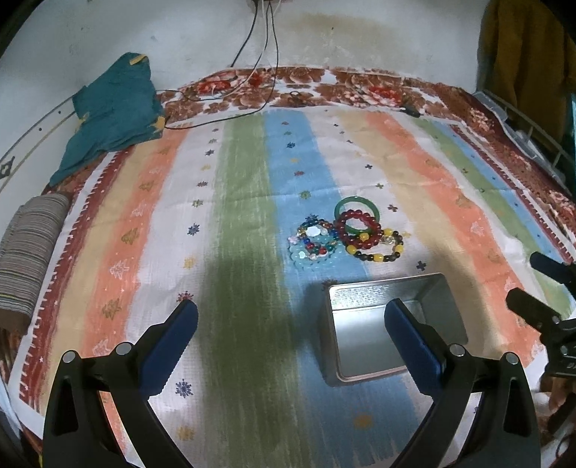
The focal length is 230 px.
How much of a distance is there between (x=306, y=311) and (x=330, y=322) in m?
0.08

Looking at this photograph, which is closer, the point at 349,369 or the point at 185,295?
the point at 349,369

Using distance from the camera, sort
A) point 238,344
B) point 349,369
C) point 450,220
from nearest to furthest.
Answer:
1. point 349,369
2. point 238,344
3. point 450,220

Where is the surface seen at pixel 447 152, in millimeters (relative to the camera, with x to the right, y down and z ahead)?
(462, -242, 521)

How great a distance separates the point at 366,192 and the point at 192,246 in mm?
305

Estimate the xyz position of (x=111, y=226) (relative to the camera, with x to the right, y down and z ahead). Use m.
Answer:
(-0.342, -0.016, 0.349)

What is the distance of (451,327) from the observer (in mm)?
183

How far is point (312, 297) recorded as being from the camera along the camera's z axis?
27.2cm

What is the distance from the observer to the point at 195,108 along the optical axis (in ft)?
2.21

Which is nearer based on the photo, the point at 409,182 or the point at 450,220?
the point at 450,220

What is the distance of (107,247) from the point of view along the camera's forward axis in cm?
31.8

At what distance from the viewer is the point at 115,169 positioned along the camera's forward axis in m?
0.48

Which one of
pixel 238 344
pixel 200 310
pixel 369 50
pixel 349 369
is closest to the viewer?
pixel 349 369

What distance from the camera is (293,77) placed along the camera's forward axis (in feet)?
2.52

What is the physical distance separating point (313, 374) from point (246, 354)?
0.247 ft

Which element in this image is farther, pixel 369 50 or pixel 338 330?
pixel 369 50

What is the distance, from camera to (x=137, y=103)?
0.59m

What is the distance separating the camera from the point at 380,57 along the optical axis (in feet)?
2.47

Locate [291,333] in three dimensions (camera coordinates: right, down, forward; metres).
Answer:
(0.004, 0.112, 0.240)

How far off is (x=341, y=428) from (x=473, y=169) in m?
0.69

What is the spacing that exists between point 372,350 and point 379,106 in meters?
0.79

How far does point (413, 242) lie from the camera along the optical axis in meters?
0.32

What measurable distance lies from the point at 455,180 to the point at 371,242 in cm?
32.8
